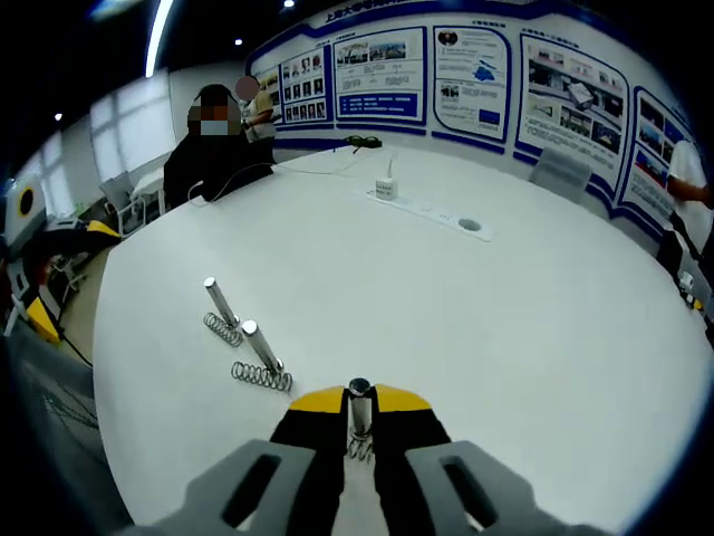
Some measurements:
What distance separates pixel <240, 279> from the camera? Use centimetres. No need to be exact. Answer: 27 centimetres
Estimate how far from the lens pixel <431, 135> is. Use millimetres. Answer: 1853 millimetres
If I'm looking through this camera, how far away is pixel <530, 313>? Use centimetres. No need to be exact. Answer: 21 centimetres
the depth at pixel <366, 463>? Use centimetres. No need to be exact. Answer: 12 centimetres
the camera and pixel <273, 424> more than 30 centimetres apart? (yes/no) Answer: no
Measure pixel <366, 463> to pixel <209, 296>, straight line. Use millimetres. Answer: 248 millimetres
